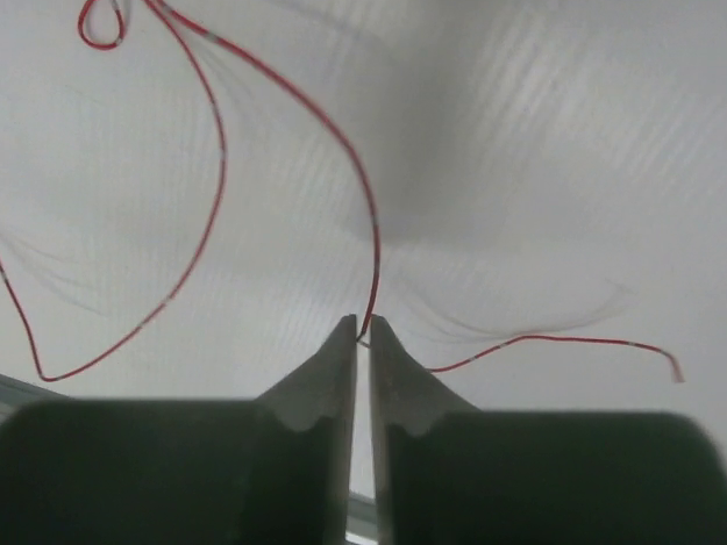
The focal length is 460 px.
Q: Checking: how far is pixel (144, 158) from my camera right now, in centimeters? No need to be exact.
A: 17 centimeters.
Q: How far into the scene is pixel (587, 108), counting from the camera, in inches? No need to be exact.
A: 6 inches.
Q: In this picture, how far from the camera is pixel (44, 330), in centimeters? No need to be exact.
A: 23 centimeters.
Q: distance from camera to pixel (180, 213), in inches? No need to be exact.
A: 7 inches.
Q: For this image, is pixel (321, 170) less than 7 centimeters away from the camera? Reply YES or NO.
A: NO.
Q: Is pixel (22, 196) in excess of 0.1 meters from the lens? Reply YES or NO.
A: YES.
